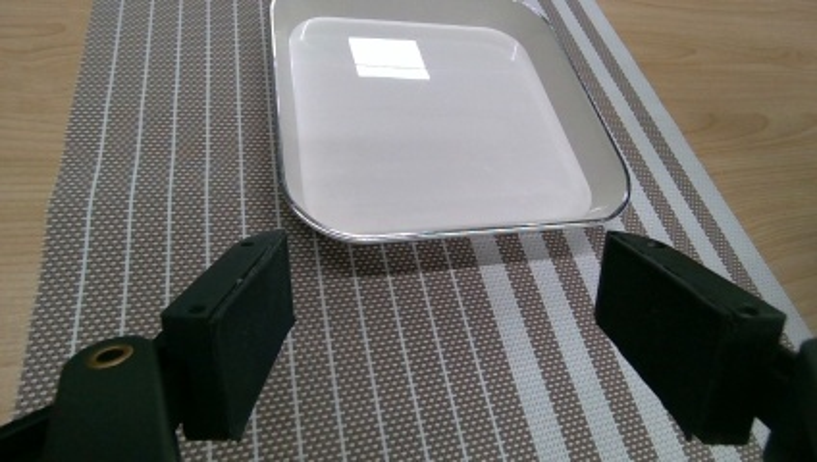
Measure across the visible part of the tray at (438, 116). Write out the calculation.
Physical span ≈ 14.9 cm
Edges: (278, 124), (592, 106)
Span in the image = √((592 - 278)² + (124 - 106)²) = 315 px
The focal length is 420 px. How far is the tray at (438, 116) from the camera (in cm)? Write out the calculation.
Distance = focal length × physical span / span in the image = 420 × 14.9 / 315 = 19.9 cm
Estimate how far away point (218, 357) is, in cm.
6.3
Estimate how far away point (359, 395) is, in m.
0.137
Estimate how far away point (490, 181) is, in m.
0.191
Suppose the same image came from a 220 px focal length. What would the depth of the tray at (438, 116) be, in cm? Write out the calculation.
Distance = focal length × physical span / span in the image = 220 × 14.9 / 315 = 10.4 cm
